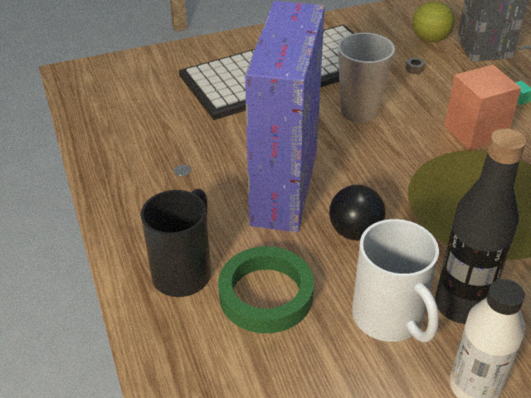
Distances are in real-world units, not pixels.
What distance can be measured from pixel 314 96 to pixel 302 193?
0.117 m

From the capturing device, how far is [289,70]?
0.752 m

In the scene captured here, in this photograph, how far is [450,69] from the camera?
3.779 feet

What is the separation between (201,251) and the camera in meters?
0.787

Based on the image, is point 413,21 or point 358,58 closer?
point 358,58

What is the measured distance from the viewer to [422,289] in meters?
0.705

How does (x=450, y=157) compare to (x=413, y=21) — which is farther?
(x=413, y=21)

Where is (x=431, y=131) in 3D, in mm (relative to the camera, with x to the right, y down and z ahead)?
(235, -96, 1035)

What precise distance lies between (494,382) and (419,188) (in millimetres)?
304

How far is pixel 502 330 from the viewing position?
2.101 feet

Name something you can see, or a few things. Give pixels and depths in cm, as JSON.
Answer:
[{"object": "mug", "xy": [394, 294], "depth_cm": 71.9}, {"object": "bottle", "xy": [489, 342], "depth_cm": 64.7}]

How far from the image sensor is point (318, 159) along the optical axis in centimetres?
99.1

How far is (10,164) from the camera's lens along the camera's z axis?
213.7cm

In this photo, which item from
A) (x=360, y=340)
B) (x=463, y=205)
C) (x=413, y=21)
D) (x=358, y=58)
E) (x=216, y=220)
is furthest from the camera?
(x=413, y=21)

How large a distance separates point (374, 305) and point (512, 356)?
0.467 ft

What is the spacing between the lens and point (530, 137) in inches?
40.33

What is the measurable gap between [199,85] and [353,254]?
388 mm

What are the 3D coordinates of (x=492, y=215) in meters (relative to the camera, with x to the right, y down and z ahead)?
(0.213, 0.016, 0.686)
